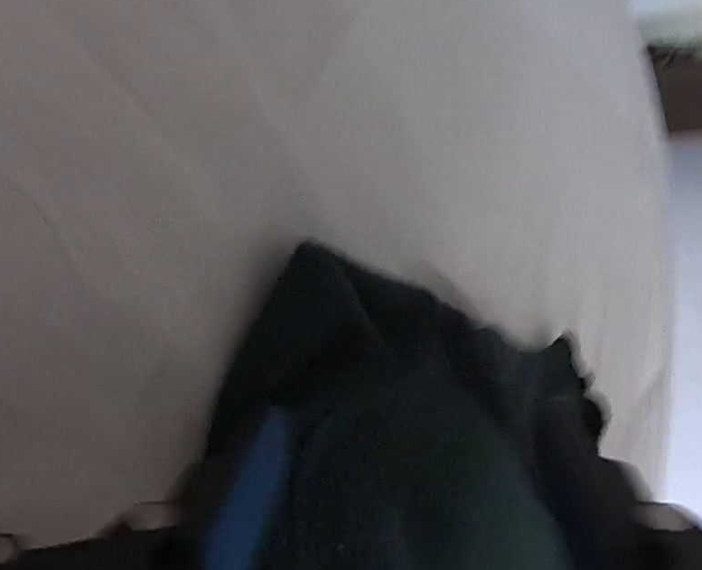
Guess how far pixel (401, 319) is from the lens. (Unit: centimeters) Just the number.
16.9
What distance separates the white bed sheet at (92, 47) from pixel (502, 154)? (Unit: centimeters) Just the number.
22.0
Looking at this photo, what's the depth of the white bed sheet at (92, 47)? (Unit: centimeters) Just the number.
9.9
